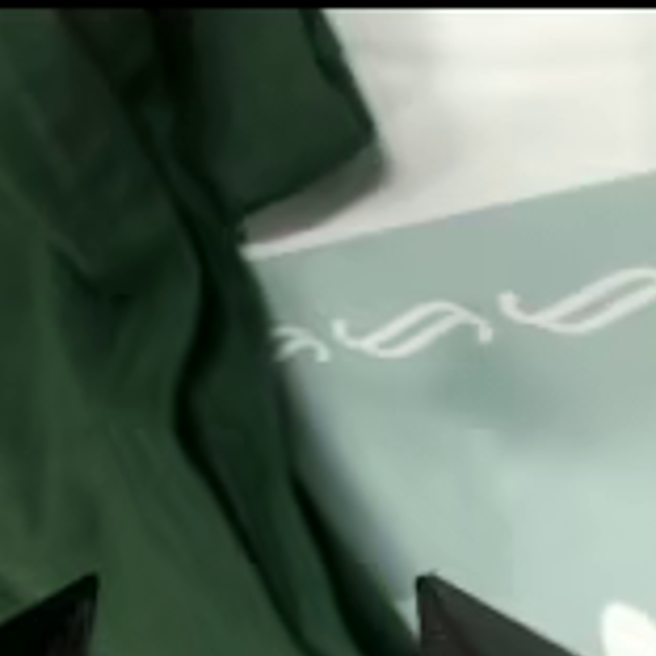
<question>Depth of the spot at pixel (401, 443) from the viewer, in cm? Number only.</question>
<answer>21</answer>
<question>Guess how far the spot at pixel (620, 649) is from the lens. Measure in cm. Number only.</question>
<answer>20</answer>
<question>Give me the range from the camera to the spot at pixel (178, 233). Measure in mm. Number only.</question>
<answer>217</answer>
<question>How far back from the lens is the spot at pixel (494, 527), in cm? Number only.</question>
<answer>21</answer>
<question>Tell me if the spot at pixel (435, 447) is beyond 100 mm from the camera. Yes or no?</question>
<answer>Yes</answer>
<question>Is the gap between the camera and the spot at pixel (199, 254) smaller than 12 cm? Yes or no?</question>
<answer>No</answer>
